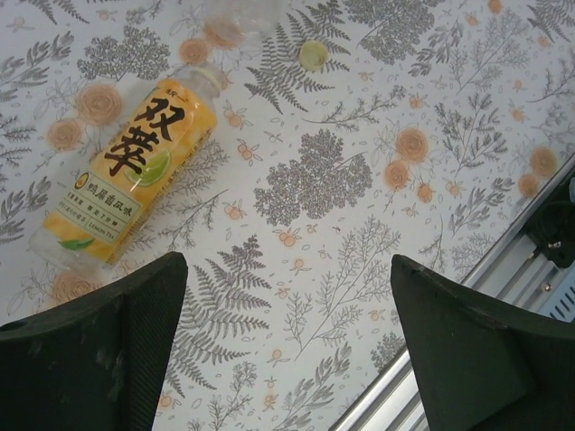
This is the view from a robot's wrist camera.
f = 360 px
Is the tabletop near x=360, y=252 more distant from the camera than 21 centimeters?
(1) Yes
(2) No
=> (1)
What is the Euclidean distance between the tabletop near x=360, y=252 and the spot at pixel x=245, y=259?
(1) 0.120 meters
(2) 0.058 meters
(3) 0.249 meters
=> (1)
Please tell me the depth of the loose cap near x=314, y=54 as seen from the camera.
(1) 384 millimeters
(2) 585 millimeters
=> (1)
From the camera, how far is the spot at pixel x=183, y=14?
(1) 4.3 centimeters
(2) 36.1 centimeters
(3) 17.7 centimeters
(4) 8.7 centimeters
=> (2)
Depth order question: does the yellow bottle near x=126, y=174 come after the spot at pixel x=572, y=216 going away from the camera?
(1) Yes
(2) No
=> (2)
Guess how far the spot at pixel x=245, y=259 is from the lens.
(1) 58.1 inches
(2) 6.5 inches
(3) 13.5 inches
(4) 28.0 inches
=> (3)
